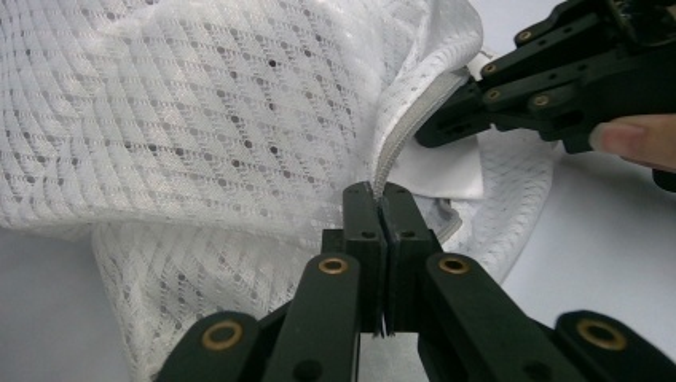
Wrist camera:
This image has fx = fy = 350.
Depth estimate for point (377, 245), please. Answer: The camera is 3.0 in from point (377, 245).
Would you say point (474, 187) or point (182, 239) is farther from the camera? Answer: The more distant is point (474, 187).
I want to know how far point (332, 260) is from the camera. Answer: Looks like 2.9 in.
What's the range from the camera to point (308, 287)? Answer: 2.5 in, roughly.
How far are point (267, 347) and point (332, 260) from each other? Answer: About 0.8 in.
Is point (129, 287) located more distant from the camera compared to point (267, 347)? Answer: Yes.
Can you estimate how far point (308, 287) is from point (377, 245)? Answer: Just about 0.8 in.
